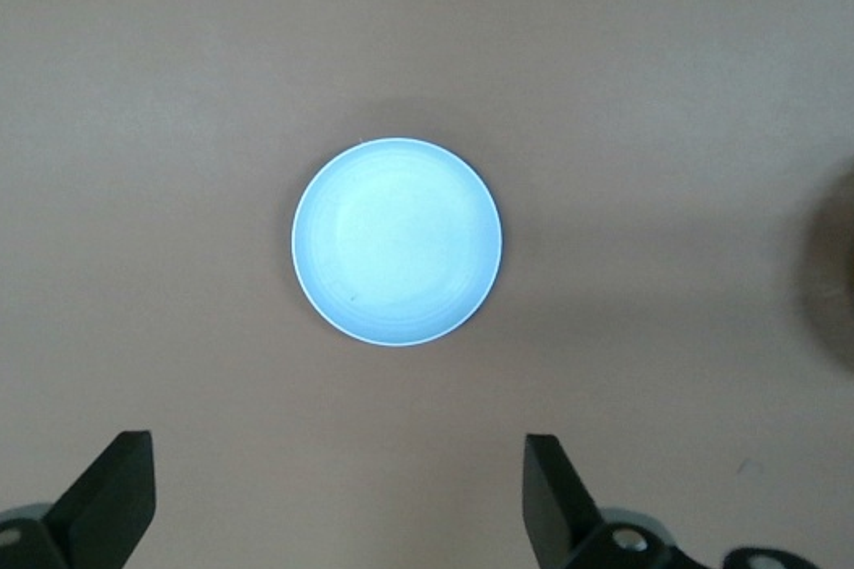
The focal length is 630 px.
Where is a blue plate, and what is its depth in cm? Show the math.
Location: (396, 240)
Endpoints: (290, 242), (501, 242)
Size in pixels = 501 − 290 = 211 px
True size ≈ 20.0 cm
Depth = focal length × true size / size in pixels = 630 × 20.0 / 211 = 59.7 cm
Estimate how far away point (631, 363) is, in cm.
63.3
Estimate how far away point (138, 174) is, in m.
0.612
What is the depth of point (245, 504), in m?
0.646
